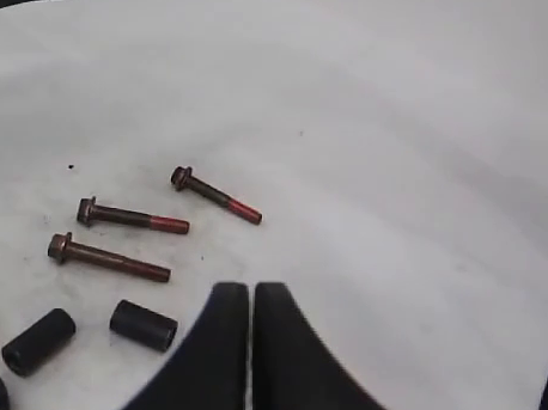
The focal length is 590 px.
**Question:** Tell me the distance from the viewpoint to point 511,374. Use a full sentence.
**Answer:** From where the picture was taken, point 511,374 is about 0.378 m away.

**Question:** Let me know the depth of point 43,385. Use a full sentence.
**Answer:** From the viewpoint of this photo, point 43,385 is 0.291 m away.

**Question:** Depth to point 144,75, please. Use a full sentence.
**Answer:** Point 144,75 sits 0.559 m from the camera.

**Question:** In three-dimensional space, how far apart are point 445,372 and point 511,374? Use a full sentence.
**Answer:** The direct distance between point 445,372 and point 511,374 works out to 0.044 m.

